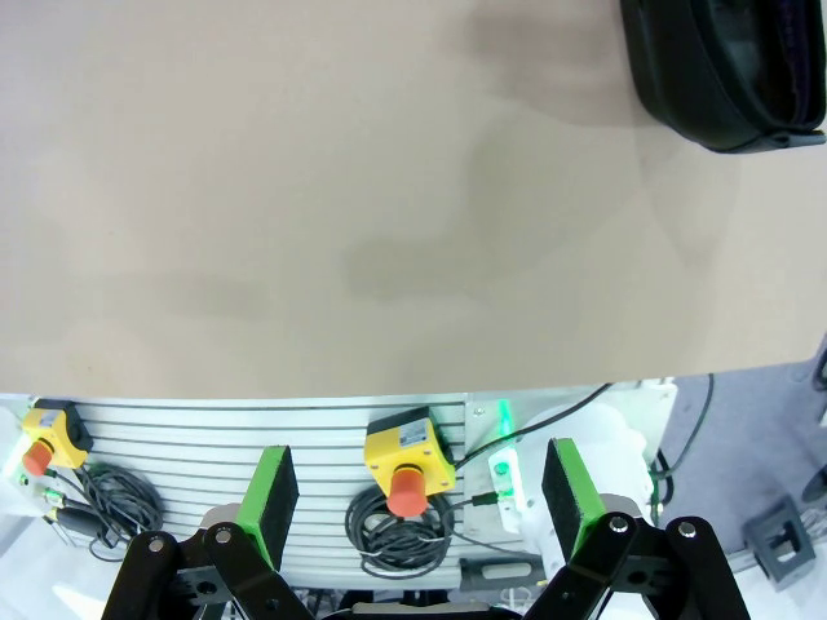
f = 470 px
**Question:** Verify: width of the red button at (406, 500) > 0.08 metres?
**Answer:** no

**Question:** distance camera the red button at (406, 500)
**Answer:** around 423 millimetres

